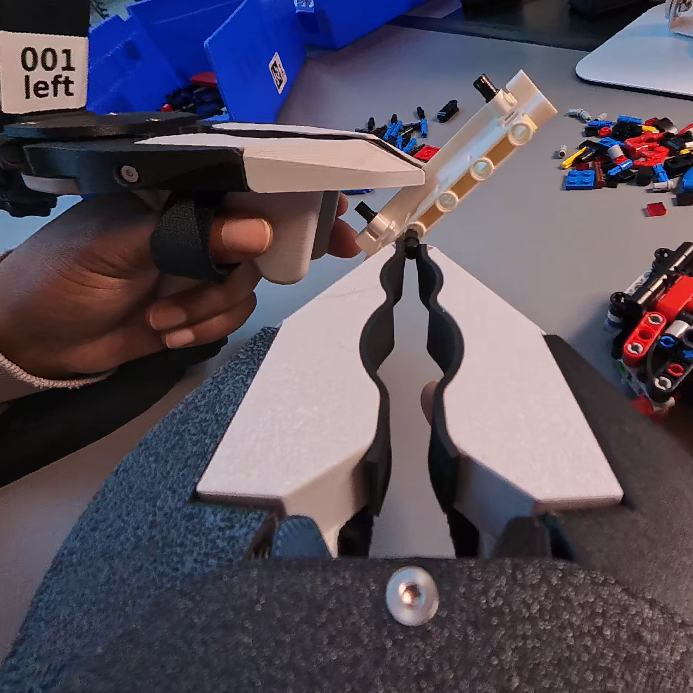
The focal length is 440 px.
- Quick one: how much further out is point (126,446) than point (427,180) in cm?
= 9.9
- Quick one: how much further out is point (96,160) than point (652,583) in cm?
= 9.8
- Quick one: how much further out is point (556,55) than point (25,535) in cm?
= 10.5
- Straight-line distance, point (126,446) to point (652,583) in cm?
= 24.8
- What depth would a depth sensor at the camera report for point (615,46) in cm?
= 31.7
